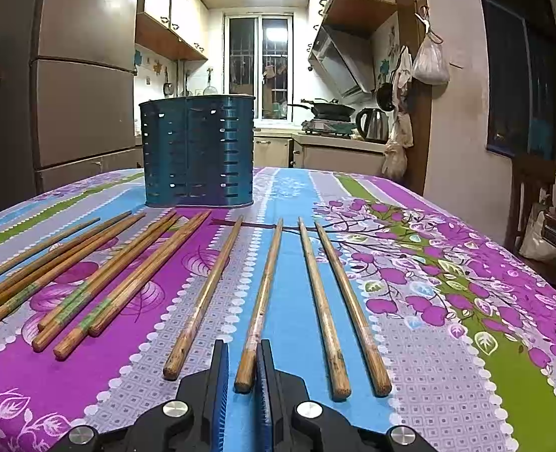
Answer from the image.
How far from the camera would you say point (347,115) is? Round it.
=> 2.12 m
How far from the camera would you say point (503,225) is? Round it.
=> 1.40 m
How far from the camera would you say point (0,425) is? Round it.
=> 0.06 m
How far from the camera would you say point (312,310) is? Round it.
=> 0.17 m
